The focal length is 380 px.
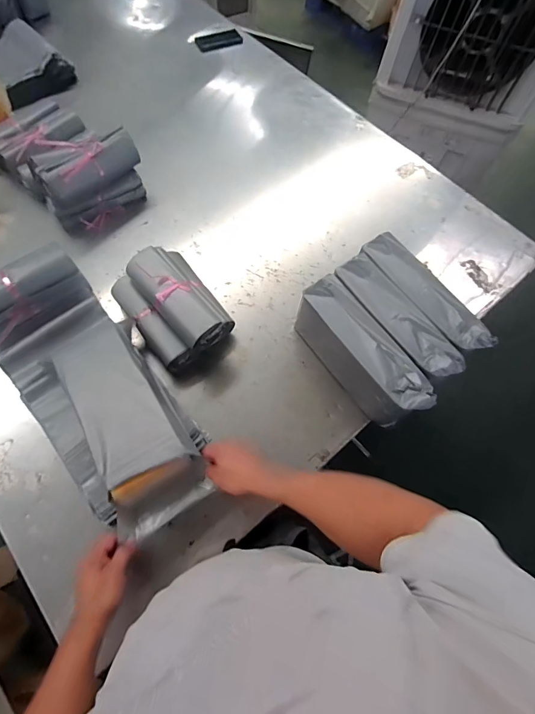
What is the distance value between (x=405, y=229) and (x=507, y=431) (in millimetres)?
1331

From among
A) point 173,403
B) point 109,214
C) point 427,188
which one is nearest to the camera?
point 173,403

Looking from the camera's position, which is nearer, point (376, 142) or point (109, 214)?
point (109, 214)

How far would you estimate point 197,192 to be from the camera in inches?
41.96

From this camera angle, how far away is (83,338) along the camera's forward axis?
746mm

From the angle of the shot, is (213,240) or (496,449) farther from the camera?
(496,449)

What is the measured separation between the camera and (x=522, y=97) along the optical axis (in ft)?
5.38

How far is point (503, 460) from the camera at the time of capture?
1863mm

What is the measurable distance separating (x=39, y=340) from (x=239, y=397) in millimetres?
427

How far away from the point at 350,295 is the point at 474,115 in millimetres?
1572

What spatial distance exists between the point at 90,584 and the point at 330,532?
0.35 metres

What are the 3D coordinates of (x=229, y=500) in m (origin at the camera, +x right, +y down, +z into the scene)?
(-0.073, 0.270, 0.735)

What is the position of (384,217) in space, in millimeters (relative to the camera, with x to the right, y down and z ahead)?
(319, -385, 1051)

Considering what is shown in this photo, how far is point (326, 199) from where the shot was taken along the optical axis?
109.6cm

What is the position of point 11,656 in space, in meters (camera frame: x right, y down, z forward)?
(-0.708, 0.827, 1.063)

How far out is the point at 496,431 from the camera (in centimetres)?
191.9

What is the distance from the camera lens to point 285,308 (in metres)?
0.91

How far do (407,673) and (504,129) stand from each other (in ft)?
7.21

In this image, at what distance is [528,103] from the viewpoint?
1.65 m

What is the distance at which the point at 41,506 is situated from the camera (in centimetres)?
72.0

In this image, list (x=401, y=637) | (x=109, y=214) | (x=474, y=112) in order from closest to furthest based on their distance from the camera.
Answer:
(x=401, y=637) → (x=109, y=214) → (x=474, y=112)

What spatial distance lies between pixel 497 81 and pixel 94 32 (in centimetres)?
162.6

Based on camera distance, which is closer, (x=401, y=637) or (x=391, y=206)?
(x=401, y=637)
